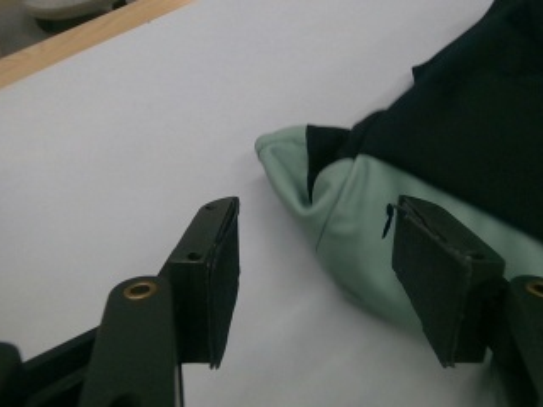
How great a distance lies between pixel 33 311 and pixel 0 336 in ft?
0.054

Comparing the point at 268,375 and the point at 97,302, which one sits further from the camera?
the point at 97,302

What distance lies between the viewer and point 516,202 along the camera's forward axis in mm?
166

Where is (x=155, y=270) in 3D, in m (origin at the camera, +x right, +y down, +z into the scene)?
(-0.057, 0.033, 0.182)

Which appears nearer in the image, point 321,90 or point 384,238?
point 384,238

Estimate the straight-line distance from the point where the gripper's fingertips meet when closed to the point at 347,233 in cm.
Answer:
2.3

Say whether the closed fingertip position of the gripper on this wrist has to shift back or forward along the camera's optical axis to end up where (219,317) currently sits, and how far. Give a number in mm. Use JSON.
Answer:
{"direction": "back", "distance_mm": 36}

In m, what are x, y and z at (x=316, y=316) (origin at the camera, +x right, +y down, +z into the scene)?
(0.019, 0.048, 0.157)

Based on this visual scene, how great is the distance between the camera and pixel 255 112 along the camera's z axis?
234 mm

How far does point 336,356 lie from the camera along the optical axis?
14.7cm

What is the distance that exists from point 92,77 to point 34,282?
168 millimetres

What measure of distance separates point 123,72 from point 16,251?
152 millimetres

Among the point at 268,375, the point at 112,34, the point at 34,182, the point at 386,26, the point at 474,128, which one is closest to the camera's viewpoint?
the point at 268,375

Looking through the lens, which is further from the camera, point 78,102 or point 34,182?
point 78,102

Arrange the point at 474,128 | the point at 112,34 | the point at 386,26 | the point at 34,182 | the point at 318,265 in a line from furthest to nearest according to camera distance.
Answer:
the point at 112,34, the point at 386,26, the point at 34,182, the point at 474,128, the point at 318,265

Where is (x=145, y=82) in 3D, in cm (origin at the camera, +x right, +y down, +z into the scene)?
(-9.2, -8.8, 27.0)

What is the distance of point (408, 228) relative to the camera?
0.094m

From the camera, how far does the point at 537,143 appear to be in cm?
18.5

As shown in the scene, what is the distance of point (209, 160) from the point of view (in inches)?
8.54

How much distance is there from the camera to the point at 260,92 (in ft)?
0.803

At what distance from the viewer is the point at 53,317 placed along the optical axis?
175 mm

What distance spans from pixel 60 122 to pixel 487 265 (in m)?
0.275

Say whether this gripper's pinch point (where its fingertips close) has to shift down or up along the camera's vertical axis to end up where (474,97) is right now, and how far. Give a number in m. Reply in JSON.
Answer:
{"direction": "up", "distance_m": 0.068}

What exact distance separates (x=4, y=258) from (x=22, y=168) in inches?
2.61

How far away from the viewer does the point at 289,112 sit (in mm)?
230

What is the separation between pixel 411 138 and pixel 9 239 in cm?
22.5

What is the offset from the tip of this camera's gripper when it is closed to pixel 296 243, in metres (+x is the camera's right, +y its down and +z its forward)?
(0.000, 0.012, 0.065)
